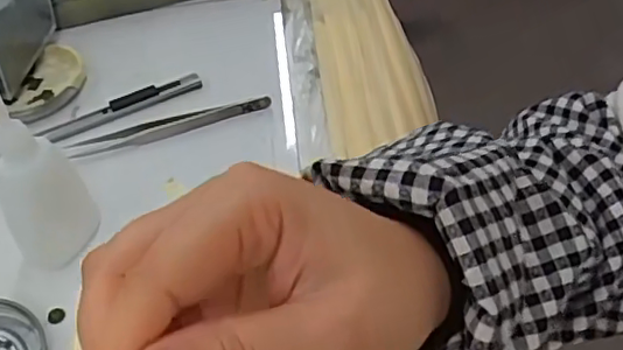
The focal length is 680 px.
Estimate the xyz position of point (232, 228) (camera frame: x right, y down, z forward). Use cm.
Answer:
(-2.2, 1.4, 18.5)

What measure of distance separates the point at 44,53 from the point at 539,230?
1.225ft

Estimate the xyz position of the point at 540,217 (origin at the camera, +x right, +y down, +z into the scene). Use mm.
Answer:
(87, 16, 268)

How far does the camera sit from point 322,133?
0.41m

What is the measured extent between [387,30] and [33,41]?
26.0 cm

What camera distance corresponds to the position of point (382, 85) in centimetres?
42.3

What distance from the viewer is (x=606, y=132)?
0.34 metres

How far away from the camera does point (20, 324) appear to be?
0.33 m

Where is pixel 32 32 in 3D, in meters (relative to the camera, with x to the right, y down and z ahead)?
(-0.207, -0.106, 0.490)

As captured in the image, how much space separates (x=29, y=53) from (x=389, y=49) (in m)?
0.26

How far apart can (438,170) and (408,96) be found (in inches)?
7.94

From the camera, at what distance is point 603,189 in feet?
1.00

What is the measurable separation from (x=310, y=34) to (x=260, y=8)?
0.07 meters

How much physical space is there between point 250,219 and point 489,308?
3.11 inches

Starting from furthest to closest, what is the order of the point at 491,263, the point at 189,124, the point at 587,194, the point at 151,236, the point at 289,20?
the point at 289,20, the point at 189,124, the point at 587,194, the point at 491,263, the point at 151,236

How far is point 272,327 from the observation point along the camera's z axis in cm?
18.1

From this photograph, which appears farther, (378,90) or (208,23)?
(208,23)

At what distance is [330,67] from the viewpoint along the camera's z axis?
435 mm

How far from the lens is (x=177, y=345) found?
0.554 feet

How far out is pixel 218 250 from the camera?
0.18 m

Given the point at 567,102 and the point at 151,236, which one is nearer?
the point at 151,236

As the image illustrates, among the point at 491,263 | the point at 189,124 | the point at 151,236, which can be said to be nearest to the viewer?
the point at 151,236
